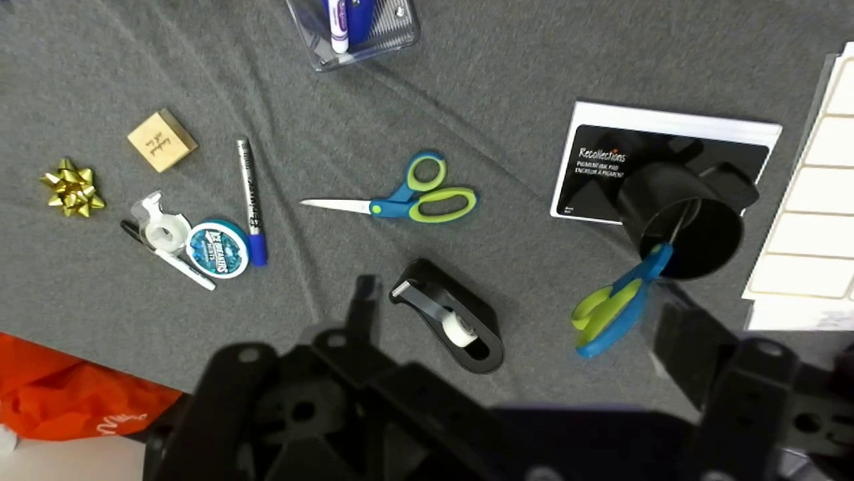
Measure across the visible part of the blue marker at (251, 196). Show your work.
True size ≈ 15.9 cm
Edges: (244, 138), (260, 266)
Size in the image = √((260 − 244)² + (266 − 138)²) = 129 px
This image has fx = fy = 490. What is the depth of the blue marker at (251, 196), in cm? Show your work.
Depth = focal length × true size ÷ size in the image = 490 × 15.9 ÷ 129 = 60.4 cm
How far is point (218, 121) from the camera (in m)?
0.539
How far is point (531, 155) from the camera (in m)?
0.521
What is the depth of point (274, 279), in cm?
63.3
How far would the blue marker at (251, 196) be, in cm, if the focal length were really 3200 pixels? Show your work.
Depth = focal length × true size ÷ size in the image = 3200 × 15.9 ÷ 129 = 394.4 cm
